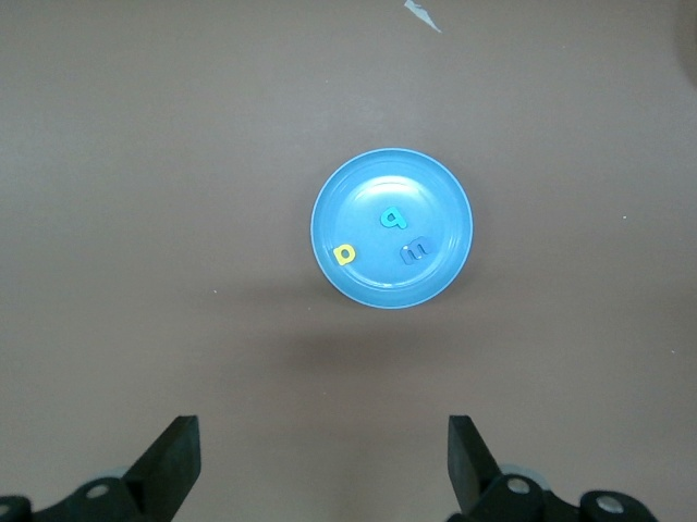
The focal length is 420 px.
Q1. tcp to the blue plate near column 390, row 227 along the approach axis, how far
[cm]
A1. It's 37.9 cm.

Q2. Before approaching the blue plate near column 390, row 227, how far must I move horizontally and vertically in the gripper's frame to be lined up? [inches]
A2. It's 2.3 in to the right and 3.0 in up.

